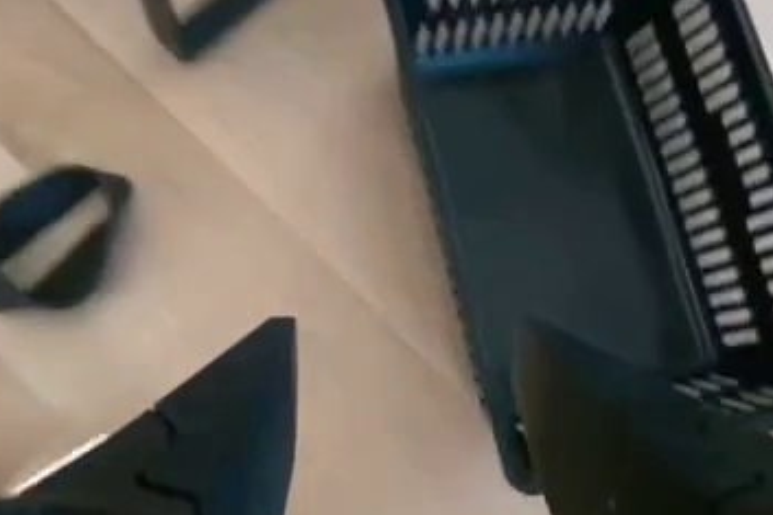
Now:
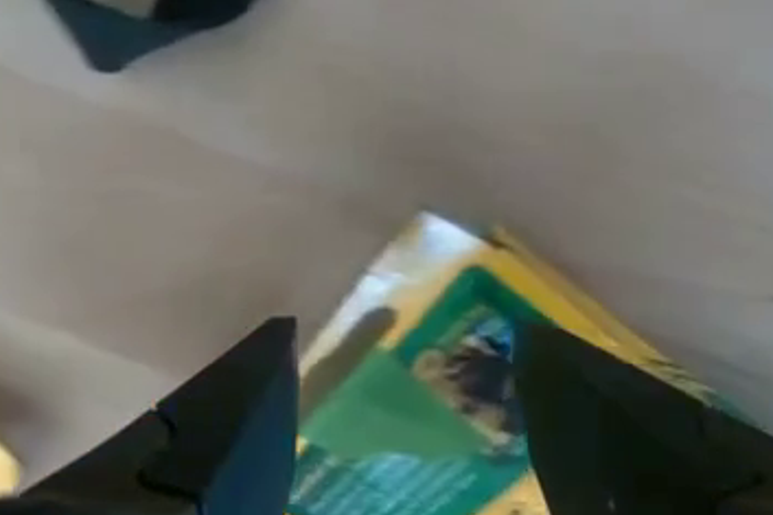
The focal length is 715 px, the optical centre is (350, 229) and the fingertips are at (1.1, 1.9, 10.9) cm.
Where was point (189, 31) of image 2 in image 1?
[40, 306]
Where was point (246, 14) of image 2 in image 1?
[72, 309]
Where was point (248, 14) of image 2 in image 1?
[73, 310]
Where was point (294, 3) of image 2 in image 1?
[99, 314]
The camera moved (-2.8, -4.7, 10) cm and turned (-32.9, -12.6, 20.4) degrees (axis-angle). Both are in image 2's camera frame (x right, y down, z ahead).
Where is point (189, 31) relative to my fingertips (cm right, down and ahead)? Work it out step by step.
Match in image 1: (40, 306)
Lens distortion: small
Without the rotation = (40, 306) rotated by (32.9, 12.6, -20.4) degrees = (170, -32)
Shift in y = -32 - 31 = -63 px
Pixels from centre = -32 - 229 = -261 px
Depth = (focal length * move down - pixels from centre * move ahead) / shift = (715 * (-4.7) - (-261) * 10) / (-63) = (-3360.5 - (-2610)) / (-63) = -750.5 / (-63) = 11.9 cm
Right of the camera = (x - centre x) * depth / focal length = (189 - 350) * 11.9 / 715 = -2.7 cm
Down from the camera = (y - centre y) * depth / focal length = (31 - 229) * 11.9 / 715 = -3.3 cm
Offset = (right, down, depth) - fingertips = (-2.7, -3.3, 11.9) - (1.1, 1.9, 10.9) = (-3.8, -5.2, 1.0) cm
Would the fingertips close on that exact spot? no
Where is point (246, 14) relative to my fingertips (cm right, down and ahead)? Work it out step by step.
Match in image 1: (72, 309)
Lens distortion: small
Without the rotation = (72, 309) rotated by (32.9, 12.6, -20.4) degrees = (199, -41)
Shift in y = -41 - 14 = -55 px
Pixels from centre = -41 - 229 = -270 px
Depth = (focal length * move down - pixels from centre * move ahead) / shift = (715 * (-4.7) - (-270) * 10) / (-55) = (-3360.5 - (-2700)) / (-55) = -660.5 / (-55) = 12.0 cm
Right of the camera = (x - centre x) * depth / focal length = (246 - 350) * 12.0 / 715 = -1.7 cm
Down from the camera = (y - centre y) * depth / focal length = (14 - 229) * 12.0 / 715 = -3.6 cm
Offset = (right, down, depth) - fingertips = (-1.7, -3.6, 12.0) - (1.1, 1.9, 10.9) = (-2.8, -5.5, 1.1) cm
Would the fingertips close on that exact spot? no
